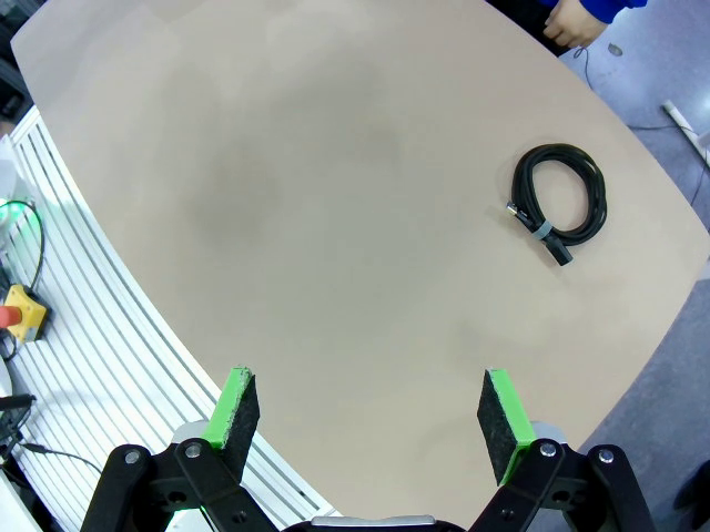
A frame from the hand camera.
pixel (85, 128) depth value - 46 cm
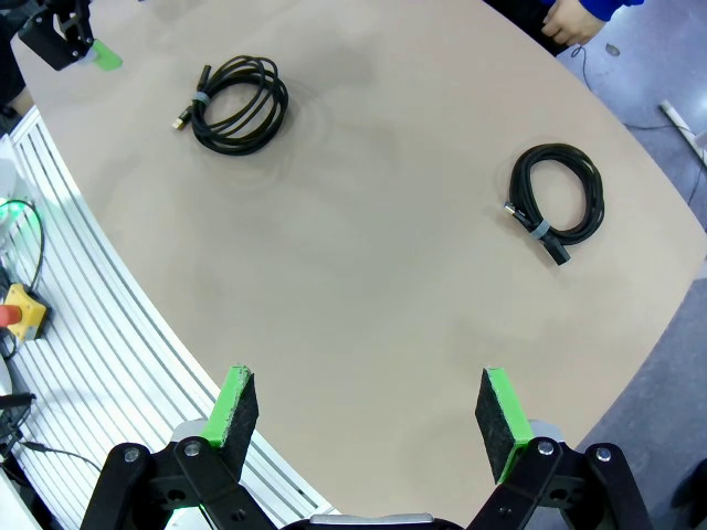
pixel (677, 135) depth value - 135 cm
